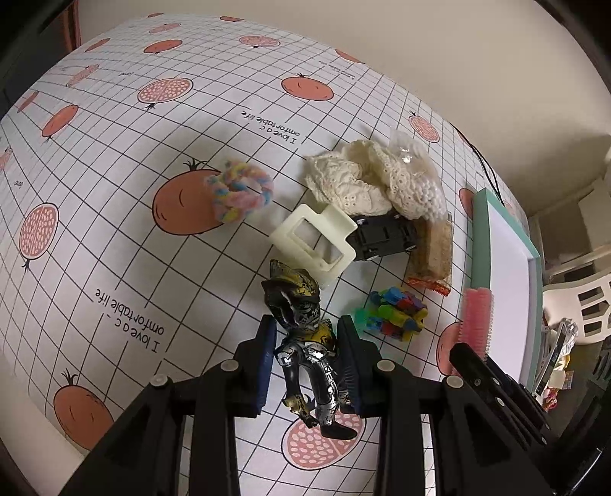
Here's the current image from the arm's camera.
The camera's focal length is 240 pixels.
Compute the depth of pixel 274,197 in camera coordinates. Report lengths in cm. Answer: 18.5 cm
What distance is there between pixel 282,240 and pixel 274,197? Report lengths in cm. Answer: 5.5 cm
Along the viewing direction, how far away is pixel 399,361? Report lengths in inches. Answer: 7.0 in
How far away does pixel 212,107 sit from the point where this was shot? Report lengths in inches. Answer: 7.7 in
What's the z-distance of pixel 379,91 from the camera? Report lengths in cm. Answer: 29.7 cm
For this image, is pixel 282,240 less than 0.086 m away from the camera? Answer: nope
